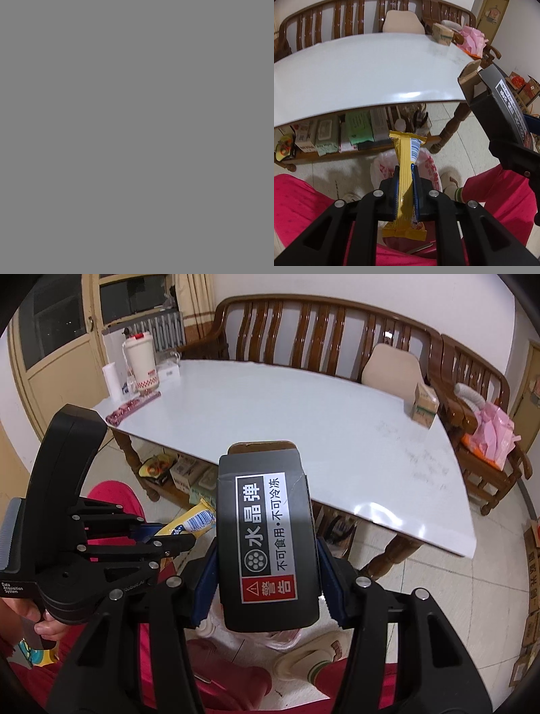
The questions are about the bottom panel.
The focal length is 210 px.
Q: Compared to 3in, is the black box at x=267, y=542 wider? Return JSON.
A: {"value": false}
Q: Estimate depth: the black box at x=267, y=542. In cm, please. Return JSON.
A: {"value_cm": 10}
